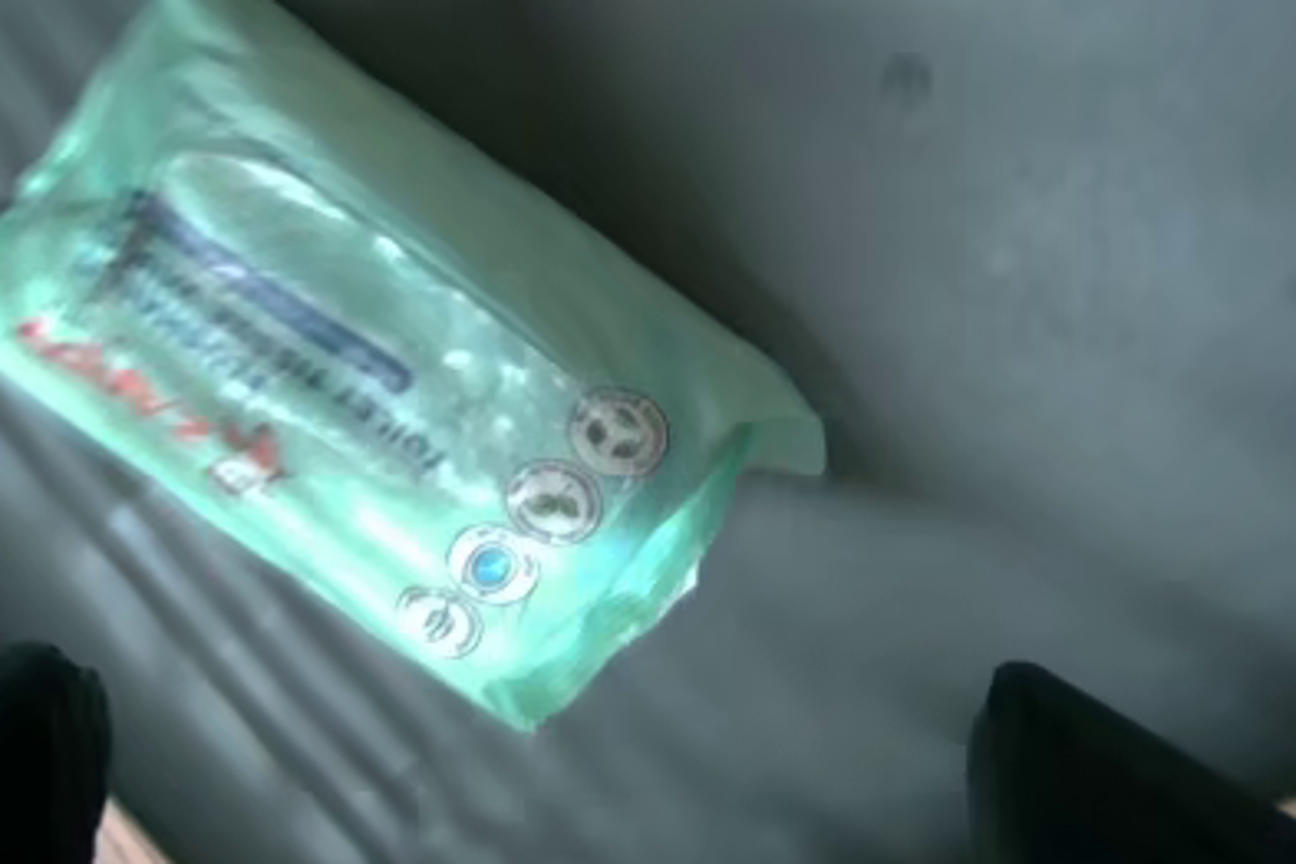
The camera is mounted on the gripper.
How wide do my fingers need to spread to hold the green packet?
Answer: Probably around 7.2 centimetres.
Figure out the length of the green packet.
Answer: Looks like 11.7 centimetres.
